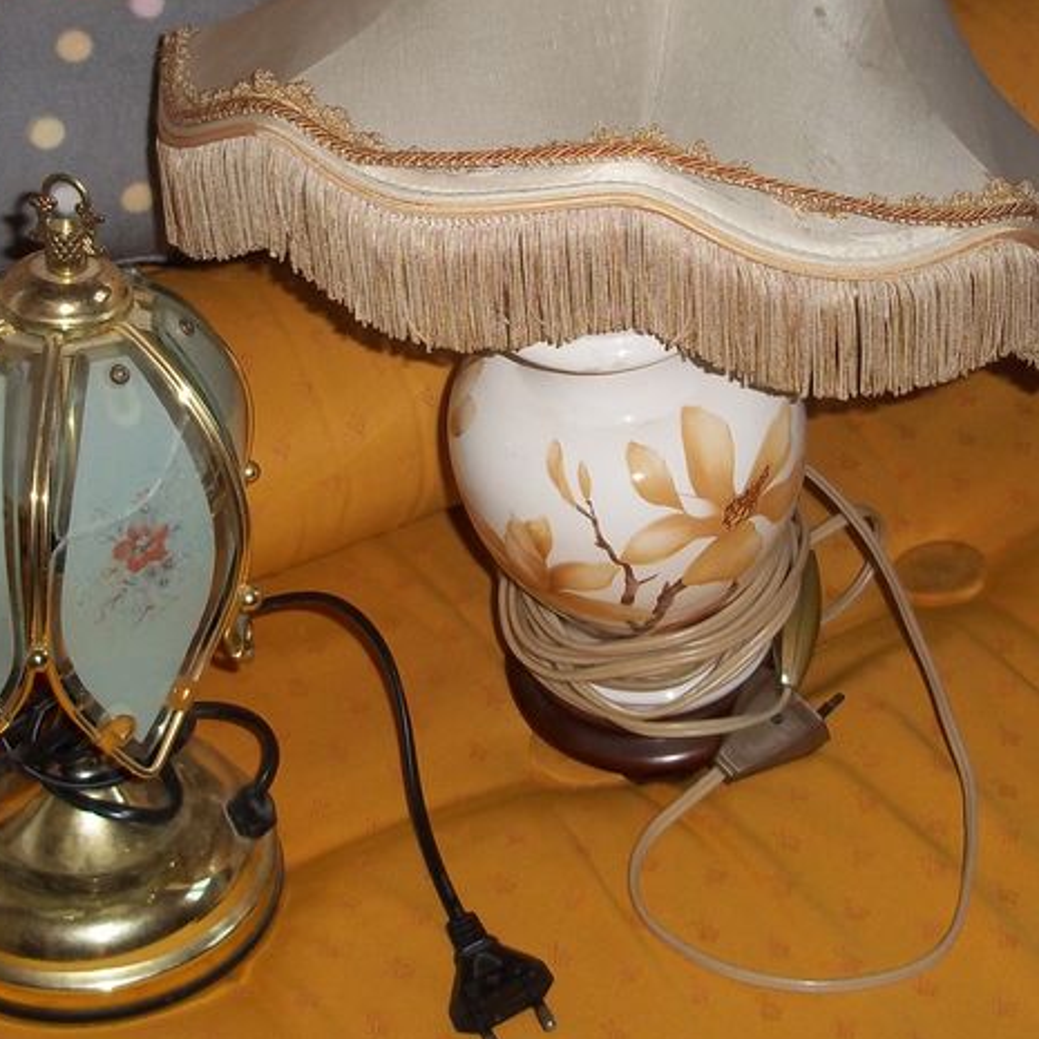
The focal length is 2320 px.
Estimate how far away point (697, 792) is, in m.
0.761
